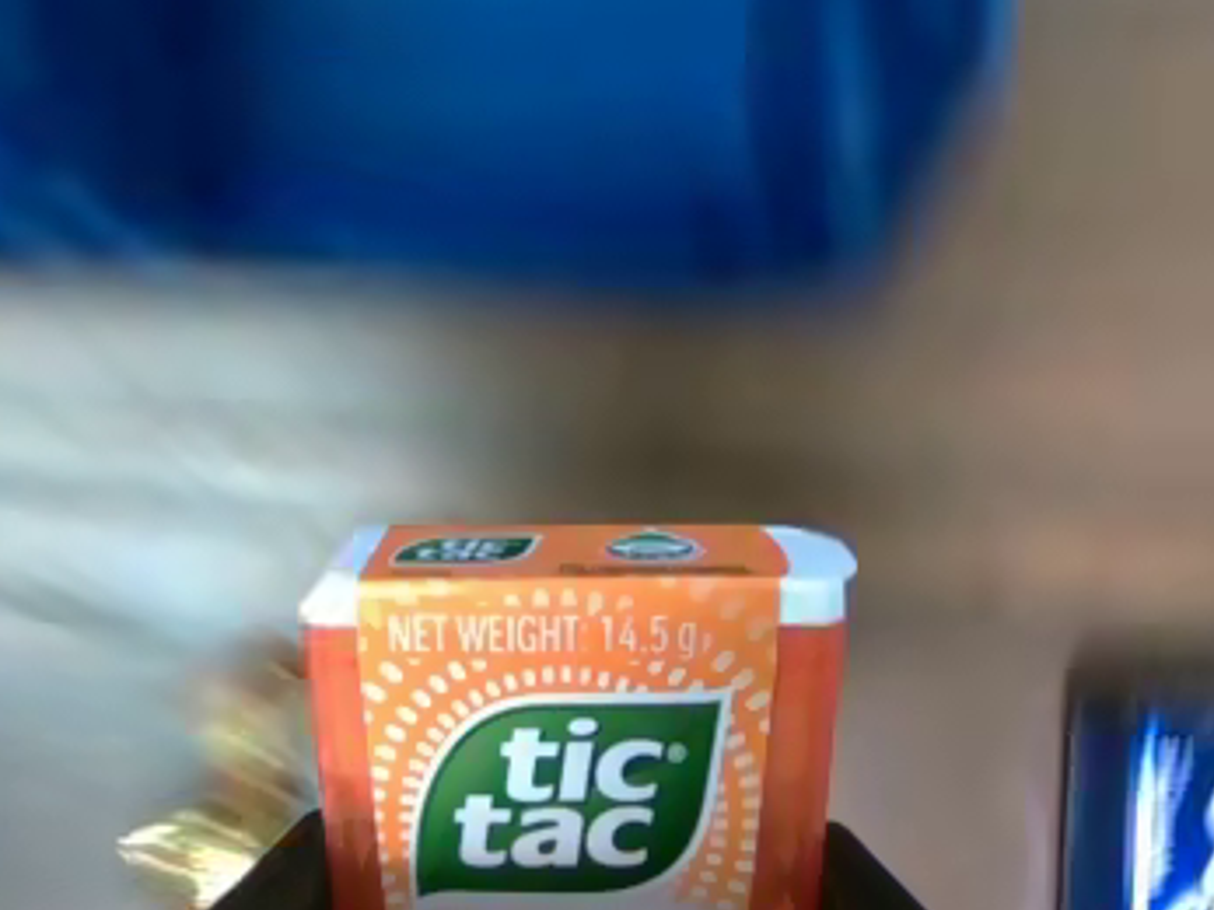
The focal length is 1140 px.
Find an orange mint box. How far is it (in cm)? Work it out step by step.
Location: (572, 673)
Edges: (327, 812), (823, 812)
Apparent span = 823 - 327 = 496 px
Physical span ≈ 3.5 cm
Distance = focal length · physical span / apparent span = 1140 · 3.5 / 496 = 8.0 cm
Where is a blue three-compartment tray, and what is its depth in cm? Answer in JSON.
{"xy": [596, 64], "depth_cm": 18.7}
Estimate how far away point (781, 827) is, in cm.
8.0
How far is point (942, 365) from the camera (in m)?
0.197
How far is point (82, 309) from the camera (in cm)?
18.4
